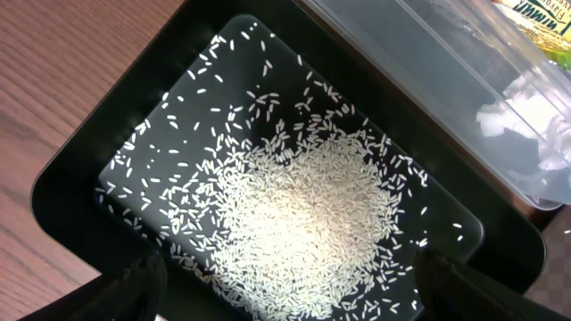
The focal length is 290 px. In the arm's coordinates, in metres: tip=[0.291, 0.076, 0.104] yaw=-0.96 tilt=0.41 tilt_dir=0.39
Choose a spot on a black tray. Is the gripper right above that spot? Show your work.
Black tray: at (508, 259)
Going straight down, the gripper lands at: (271, 200)
Gap right in the picture: about 0.163 m
Gap up in the picture: about -0.038 m
Picture right, in the arm's axes = (cos(yaw), sin(yaw)) = (cos(-0.96), sin(-0.96)) = (0.574, -0.819)
Picture up, in the arm's axes = (-sin(yaw), cos(yaw)) = (0.819, 0.574)
Move = gap right * picture right + gap up * picture up = 0.163 * (0.574, -0.819) + (-0.038) * (0.819, 0.574) = (0.062, -0.155) m
Goal = tip + move = (0.291, 0.076) + (0.062, -0.155) = (0.353, -0.079) m
Length of the move = sqrt(0.062^2 + (-0.155)^2) = 0.167 m
Lined up (within 0.02 m)? 0.167 >= 0.02, so no
